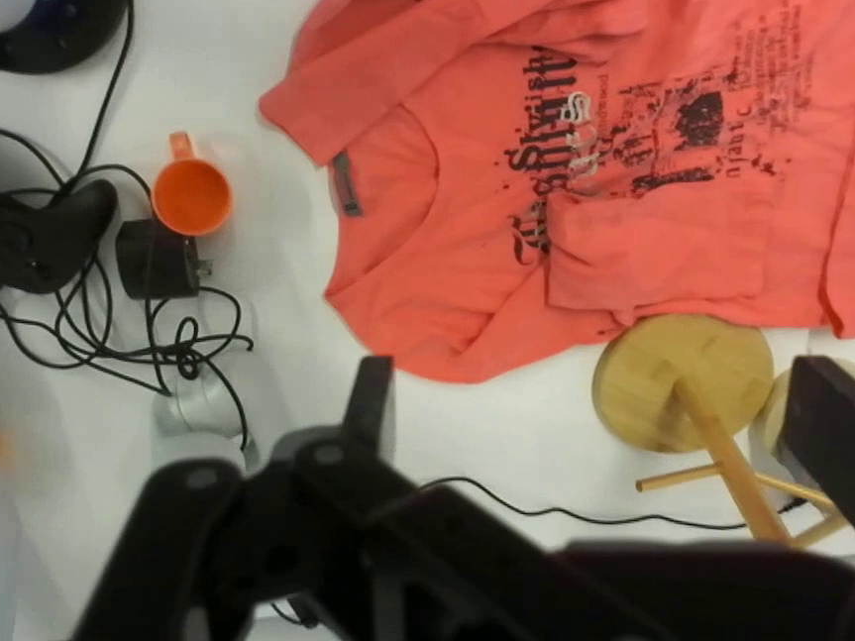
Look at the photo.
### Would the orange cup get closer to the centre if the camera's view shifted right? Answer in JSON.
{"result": "no"}

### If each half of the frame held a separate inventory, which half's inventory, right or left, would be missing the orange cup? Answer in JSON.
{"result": "right"}

